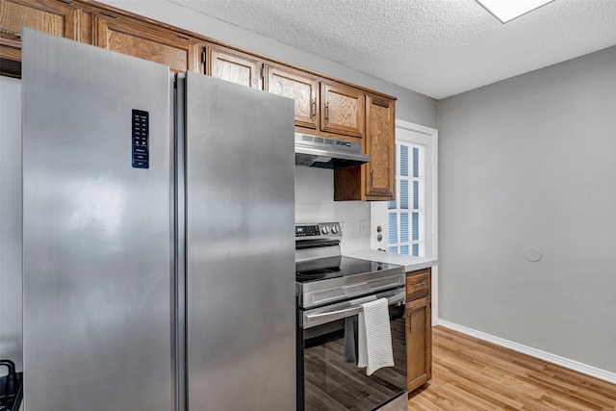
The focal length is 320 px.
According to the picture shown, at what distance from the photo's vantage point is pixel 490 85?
10.4 feet

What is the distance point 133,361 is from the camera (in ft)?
3.35

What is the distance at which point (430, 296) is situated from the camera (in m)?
2.41

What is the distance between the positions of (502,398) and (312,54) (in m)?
2.93

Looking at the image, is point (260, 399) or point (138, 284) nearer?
point (138, 284)

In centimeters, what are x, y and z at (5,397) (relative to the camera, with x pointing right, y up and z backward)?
(-112, -71, -117)

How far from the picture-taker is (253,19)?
2096mm

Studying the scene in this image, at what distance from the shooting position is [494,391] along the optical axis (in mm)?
2309

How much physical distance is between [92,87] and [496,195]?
334 cm

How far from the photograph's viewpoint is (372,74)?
297 cm

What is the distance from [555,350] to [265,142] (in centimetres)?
311

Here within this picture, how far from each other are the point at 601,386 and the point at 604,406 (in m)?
0.31

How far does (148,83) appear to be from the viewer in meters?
1.07

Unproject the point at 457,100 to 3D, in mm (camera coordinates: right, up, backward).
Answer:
(1638, 1148, -3457)

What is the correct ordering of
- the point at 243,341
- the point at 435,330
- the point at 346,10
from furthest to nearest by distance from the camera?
the point at 435,330
the point at 346,10
the point at 243,341

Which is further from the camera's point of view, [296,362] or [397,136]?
[397,136]

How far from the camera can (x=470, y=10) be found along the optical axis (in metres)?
1.96

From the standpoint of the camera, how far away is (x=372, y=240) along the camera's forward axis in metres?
2.95

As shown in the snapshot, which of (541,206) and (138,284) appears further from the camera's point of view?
(541,206)

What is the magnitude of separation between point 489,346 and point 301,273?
231 centimetres

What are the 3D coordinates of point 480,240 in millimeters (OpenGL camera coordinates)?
(1779, -357, -3252)

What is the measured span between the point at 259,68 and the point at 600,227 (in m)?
2.85

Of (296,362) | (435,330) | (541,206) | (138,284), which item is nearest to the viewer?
(138,284)
